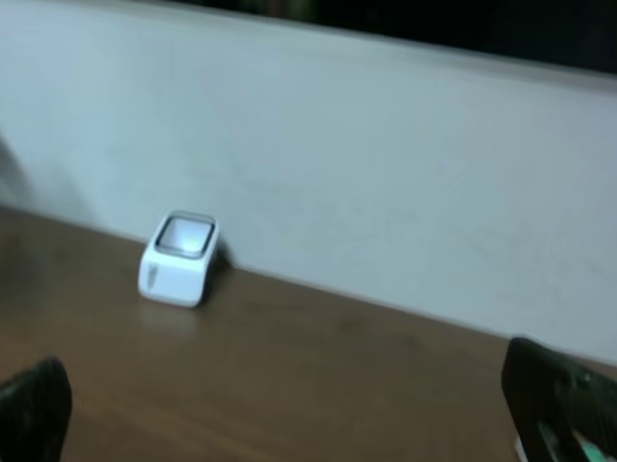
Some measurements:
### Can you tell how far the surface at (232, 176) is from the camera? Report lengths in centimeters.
65.2 cm

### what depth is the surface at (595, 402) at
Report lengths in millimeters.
72 mm

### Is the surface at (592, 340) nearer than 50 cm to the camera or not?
Nope

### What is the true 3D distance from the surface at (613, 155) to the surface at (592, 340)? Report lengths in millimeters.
276 mm

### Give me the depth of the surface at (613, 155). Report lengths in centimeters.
57.4 cm

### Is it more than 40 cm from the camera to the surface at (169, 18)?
Yep

